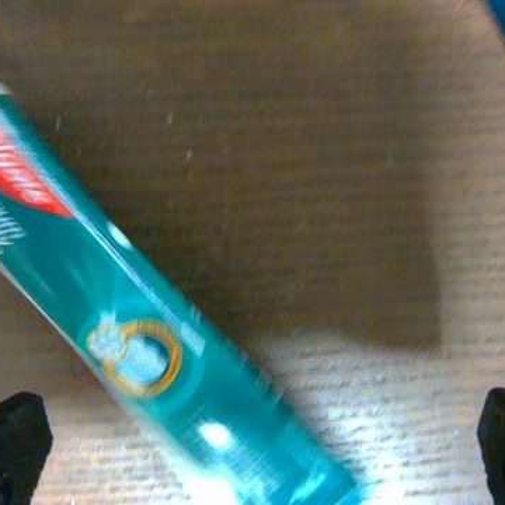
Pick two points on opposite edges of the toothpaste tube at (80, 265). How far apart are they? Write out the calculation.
Physical span ≈ 2.1 cm
Edges: (38, 306), (118, 229)
Span in the image = √((118 − 38)² + (306 − 229)²) = 111 px
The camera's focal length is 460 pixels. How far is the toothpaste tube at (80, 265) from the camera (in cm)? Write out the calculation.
Distance = focal length × physical span / span in the image = 460 × 2.1 / 111 = 8.7 cm
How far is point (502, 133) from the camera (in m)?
0.103
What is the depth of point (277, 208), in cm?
10.3
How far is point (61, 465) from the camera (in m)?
0.111
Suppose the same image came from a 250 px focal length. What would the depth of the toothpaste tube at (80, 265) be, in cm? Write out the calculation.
Distance = focal length × physical span / span in the image = 250 × 2.1 / 111 = 4.7 cm
